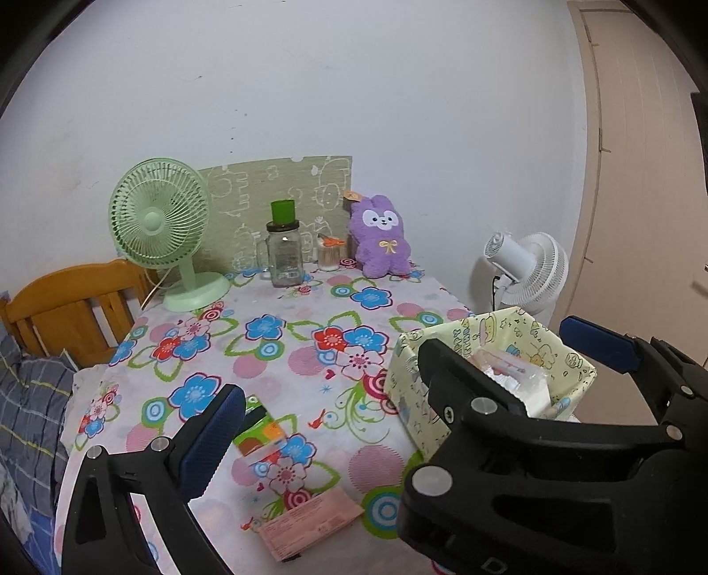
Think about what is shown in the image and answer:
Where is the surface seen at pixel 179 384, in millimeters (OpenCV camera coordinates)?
(-258, 109, 324)

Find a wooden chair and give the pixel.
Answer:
[67, 305]

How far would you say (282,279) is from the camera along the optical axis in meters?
0.57

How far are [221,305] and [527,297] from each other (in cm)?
80.3

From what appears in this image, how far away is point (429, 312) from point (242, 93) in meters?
0.66

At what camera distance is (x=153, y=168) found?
31.9 centimetres

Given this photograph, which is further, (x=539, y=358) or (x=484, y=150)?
(x=484, y=150)

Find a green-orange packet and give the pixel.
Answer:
[259, 431]

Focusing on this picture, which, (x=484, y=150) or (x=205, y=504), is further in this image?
(x=484, y=150)

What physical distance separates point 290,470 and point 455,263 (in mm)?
805

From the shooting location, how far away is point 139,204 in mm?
330

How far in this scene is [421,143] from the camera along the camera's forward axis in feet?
2.09

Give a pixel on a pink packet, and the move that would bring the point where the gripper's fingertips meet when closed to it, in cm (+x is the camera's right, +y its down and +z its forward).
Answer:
[310, 524], offset (-4.0, 15.2, 4.9)

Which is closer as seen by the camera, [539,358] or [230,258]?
[539,358]

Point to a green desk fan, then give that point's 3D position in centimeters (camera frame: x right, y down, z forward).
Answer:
(159, 221), at (-33.9, -15.0, 36.1)

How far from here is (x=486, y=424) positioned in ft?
0.18

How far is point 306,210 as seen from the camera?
2.147 feet

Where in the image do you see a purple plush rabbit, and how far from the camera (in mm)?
(382,239), 614 mm

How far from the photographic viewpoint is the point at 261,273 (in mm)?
657

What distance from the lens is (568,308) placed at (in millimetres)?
1015

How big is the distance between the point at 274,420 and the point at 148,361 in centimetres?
28.2

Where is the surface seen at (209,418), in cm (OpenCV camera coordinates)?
(-5.2, 3.9, 8.1)
